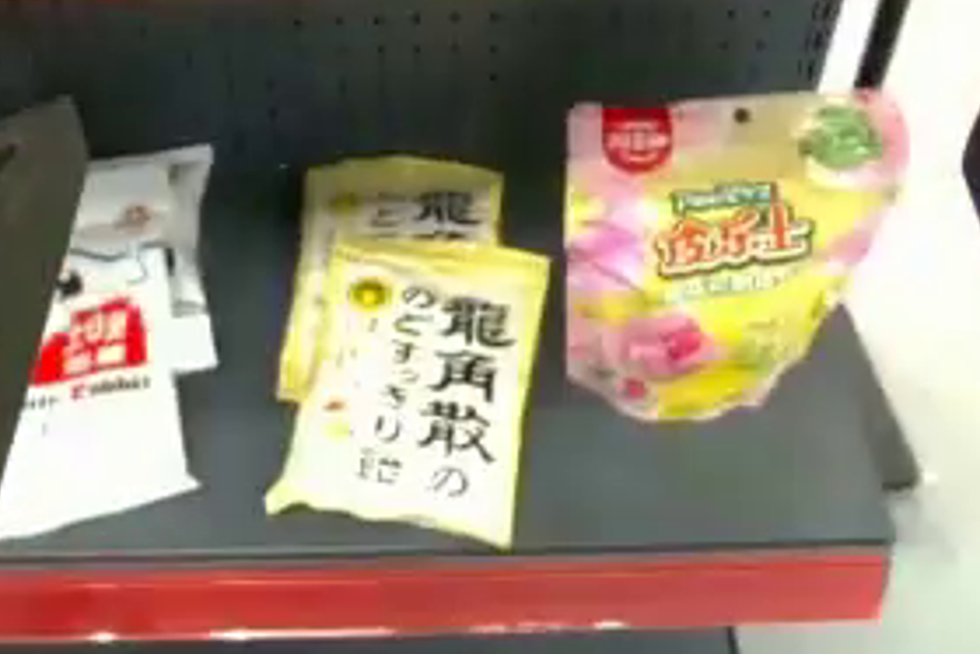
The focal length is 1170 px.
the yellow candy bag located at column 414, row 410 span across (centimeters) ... 12.1
